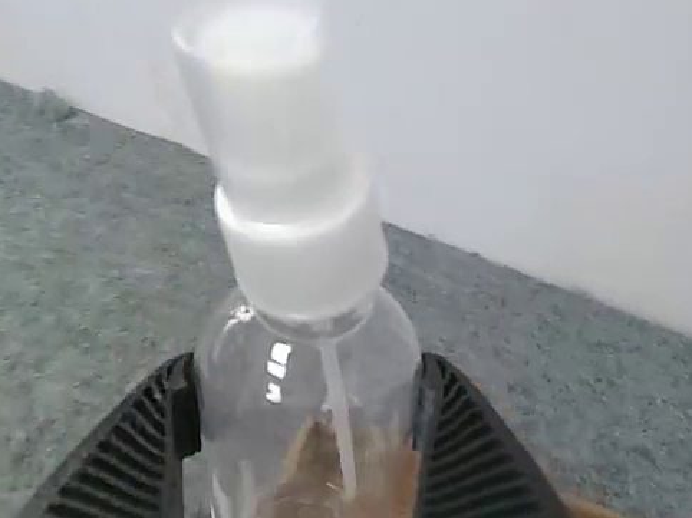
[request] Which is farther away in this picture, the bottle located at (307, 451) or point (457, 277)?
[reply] Point (457, 277).
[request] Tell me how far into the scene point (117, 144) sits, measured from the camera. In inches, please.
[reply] 20.6 inches.
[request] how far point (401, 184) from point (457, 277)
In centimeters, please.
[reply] 7.7 centimeters.
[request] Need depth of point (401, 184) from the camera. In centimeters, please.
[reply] 44.5 centimeters.
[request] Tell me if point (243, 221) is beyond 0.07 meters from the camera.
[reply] Yes.
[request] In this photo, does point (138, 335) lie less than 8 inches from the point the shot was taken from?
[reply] No.
